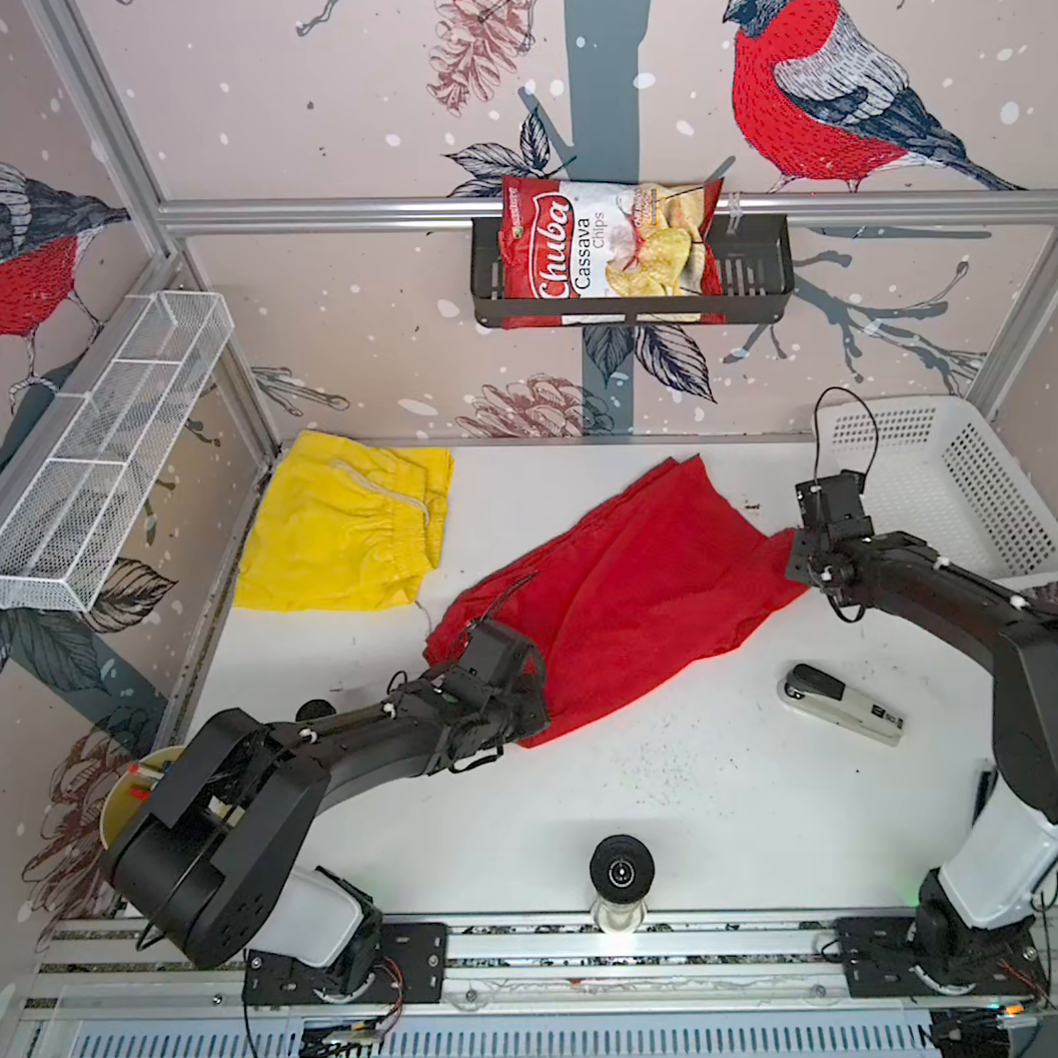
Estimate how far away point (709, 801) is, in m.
0.85
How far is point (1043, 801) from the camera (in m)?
0.50
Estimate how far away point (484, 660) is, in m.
0.72
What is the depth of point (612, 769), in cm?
87.9
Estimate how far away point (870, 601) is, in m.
0.70
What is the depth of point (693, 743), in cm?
90.1
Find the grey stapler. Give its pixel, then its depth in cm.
(805, 688), 90.2 cm
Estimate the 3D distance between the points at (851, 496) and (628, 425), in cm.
55.5
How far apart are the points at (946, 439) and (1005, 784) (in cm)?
78.8
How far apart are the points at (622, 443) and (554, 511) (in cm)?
23.5
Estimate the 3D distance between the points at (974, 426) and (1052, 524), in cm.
20.4
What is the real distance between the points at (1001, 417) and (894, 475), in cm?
20.3
